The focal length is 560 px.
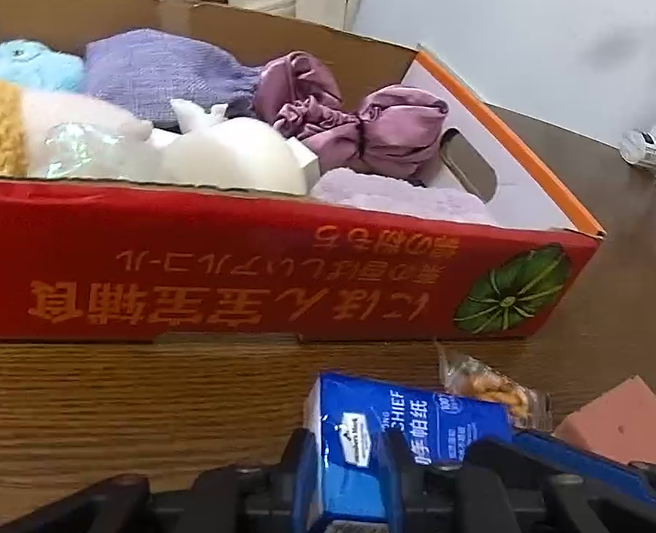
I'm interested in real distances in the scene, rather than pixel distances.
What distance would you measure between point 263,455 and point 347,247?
7.6cm

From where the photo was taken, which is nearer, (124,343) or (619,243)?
(124,343)

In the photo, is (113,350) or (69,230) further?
(113,350)

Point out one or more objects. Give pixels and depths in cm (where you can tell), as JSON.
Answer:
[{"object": "satin scrunchie", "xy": [352, 117], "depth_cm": 31.9}, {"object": "blue tissue pack", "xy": [398, 429]}, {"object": "small snack packet", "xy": [488, 390]}, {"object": "red cardboard box", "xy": [173, 282], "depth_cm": 17.8}]

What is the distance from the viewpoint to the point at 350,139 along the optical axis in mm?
316

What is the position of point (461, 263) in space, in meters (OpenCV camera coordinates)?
(0.052, -0.002, 0.211)

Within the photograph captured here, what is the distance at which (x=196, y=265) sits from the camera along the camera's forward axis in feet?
0.576

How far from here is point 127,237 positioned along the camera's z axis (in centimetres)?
15.9

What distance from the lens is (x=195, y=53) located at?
300mm

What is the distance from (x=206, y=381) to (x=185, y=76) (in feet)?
0.581

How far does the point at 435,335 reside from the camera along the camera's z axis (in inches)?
9.67

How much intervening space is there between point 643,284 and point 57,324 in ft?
1.319

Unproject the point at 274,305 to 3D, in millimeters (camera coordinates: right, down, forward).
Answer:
(-19, 14, 200)

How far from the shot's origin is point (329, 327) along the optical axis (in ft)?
0.716

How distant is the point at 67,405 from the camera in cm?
16.7

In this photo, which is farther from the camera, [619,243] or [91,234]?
[619,243]

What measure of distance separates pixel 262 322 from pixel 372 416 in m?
0.064

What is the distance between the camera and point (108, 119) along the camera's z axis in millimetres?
221
